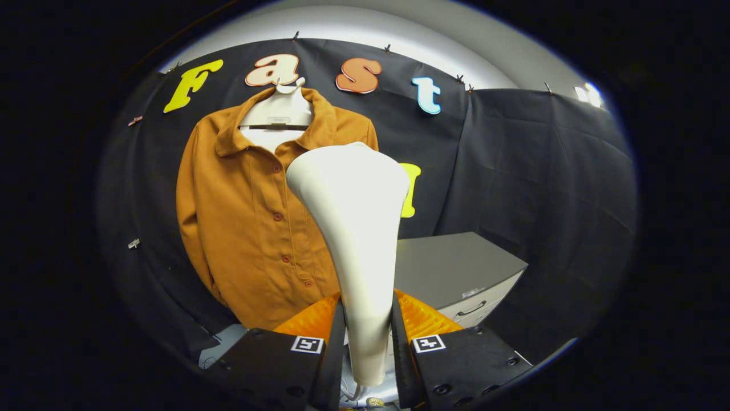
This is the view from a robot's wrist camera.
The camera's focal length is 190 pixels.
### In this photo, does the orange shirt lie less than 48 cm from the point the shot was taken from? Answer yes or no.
yes

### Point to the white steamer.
(353, 228)

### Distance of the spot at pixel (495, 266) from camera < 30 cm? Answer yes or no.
no

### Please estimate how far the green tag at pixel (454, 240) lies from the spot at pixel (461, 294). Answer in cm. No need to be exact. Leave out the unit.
no green tag in view

